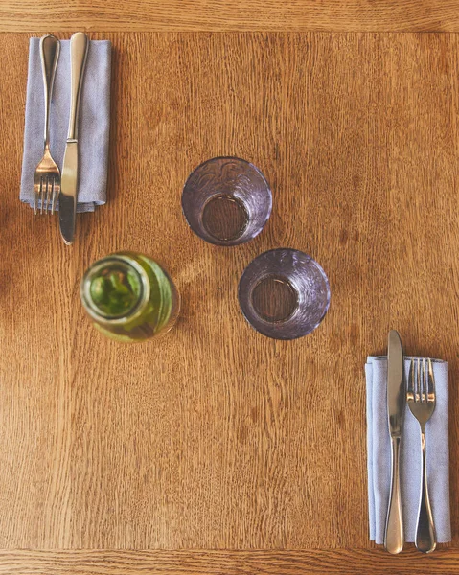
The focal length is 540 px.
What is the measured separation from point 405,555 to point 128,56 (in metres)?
0.82

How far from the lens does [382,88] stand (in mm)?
804

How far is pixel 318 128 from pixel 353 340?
0.31 m

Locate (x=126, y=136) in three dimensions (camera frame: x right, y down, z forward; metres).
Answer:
(-0.15, -0.22, 0.81)

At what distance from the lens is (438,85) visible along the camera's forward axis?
2.63 feet

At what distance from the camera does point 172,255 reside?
2.58ft

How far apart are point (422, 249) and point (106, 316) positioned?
0.46 meters

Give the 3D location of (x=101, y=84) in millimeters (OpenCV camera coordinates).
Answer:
(-190, -300, 804)

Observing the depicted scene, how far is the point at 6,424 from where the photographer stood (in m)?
0.77

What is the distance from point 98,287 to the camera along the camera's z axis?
24.4 inches

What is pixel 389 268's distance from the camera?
2.57ft

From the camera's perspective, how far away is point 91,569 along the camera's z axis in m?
0.76

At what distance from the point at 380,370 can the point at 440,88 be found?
423 mm

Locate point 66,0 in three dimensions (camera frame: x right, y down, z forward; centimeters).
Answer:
(-25, -43, 82)

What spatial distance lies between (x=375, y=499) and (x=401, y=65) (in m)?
0.63

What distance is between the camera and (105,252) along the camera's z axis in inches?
31.1

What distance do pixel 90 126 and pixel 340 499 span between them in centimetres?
65

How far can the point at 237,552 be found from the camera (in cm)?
76
